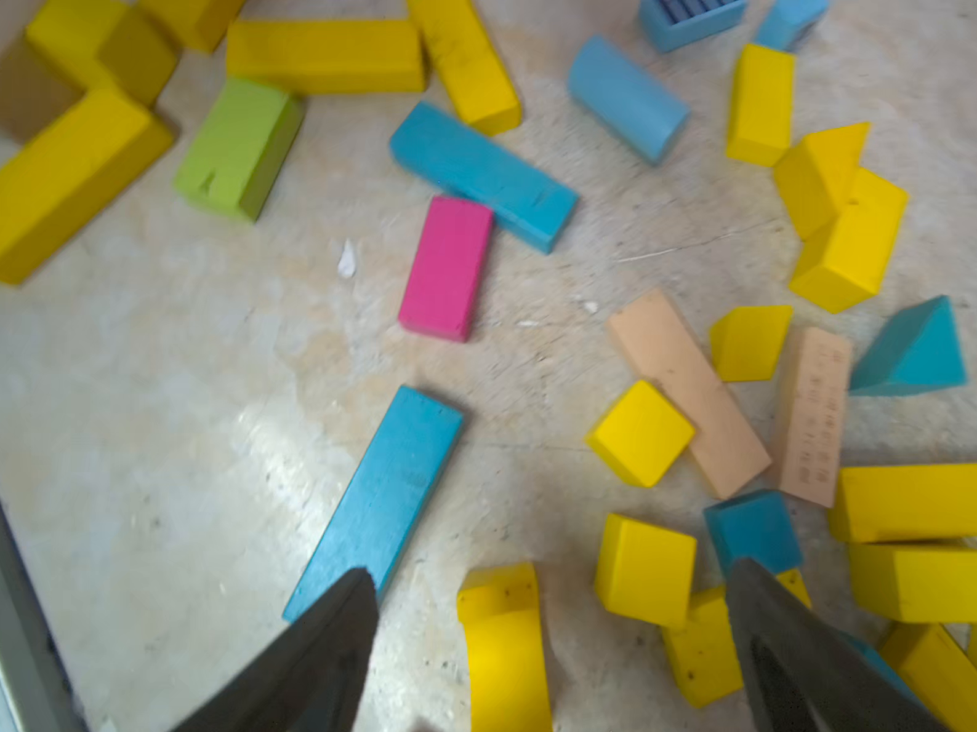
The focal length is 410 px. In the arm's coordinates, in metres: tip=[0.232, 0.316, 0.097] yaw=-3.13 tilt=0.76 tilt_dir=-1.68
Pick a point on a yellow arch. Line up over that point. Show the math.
Yellow arch: pixel (505, 640)
Spot straight below the gripper: (526, 552)
Offset right in the image ≈ -0.008 m
Offset up in the image ≈ -0.026 m
Image right, in the arm's axes = (cos(yaw), sin(yaw)) = (cos(-3.13), sin(-3.13)) = (-1.000, -0.012)
Image up, in the arm's axes = (-sin(yaw), cos(yaw)) = (0.012, -1.000)
Move = offset right × image right + offset up × image up = -0.008 × (-1.000, -0.012) + (-0.026) × (0.012, -1.000) = (0.008, 0.026) m
New position = tip + move = (0.232, 0.316) + (0.008, 0.026) = (0.240, 0.342) m
Length of the move = √(0.008² + 0.026²) = 0.027 m
Lined up to begin with (within 0.02 m)? 0.027 ≥ 0.02, so no
